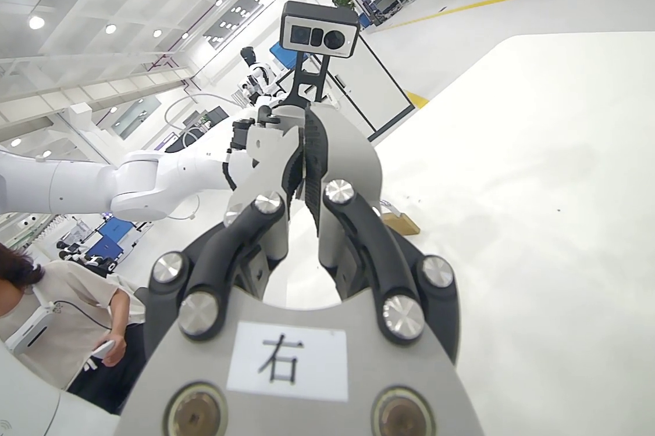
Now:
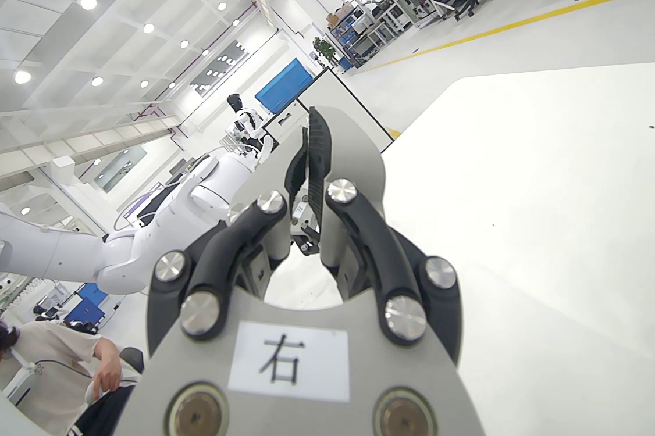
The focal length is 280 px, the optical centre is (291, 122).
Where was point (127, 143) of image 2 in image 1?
[141, 93]
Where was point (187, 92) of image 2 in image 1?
[199, 44]
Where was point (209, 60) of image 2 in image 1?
[223, 11]
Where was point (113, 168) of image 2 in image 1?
[129, 116]
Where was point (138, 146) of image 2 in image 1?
[152, 96]
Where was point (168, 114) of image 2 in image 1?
[181, 65]
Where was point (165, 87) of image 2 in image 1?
[178, 37]
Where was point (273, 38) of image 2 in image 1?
out of view
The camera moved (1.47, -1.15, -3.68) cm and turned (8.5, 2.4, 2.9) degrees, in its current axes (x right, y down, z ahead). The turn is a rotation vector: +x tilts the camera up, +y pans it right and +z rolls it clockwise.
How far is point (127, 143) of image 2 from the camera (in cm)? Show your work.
Match in image 1: (141, 93)
Lens distortion: small
Corrected for the turn = (141, 93) rotated by (-8.5, -2.4, -2.9) degrees = (126, 143)
Disparity in x = 126 - 127 = -1 px, too small to triangulate
Estimated depth: about 585.2 cm
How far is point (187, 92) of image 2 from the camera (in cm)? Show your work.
Match in image 1: (199, 44)
Lens distortion: small
Corrected for the turn = (199, 44) rotated by (-8.5, -2.4, -2.9) degrees = (186, 91)
Disparity in x = 186 - 187 = -1 px, too small to triangulate
Estimated depth: about 637.8 cm
